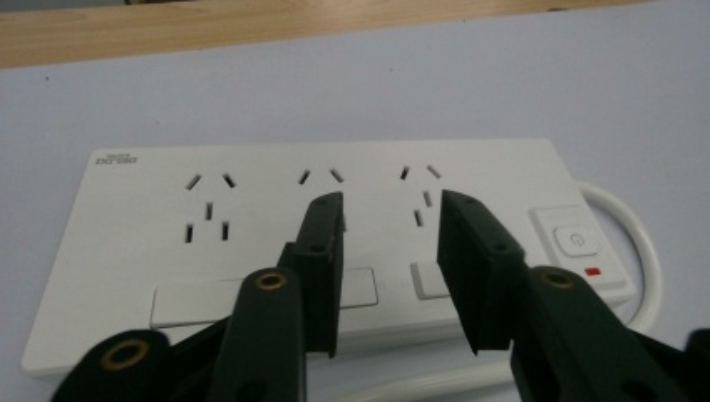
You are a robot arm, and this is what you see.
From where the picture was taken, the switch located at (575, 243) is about one hundred forty-nine millimetres away.
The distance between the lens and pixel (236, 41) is two hundred seventy-one millimetres.
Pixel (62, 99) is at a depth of one hundred ninety-two millimetres.
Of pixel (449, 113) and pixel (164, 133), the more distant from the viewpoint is pixel (449, 113).
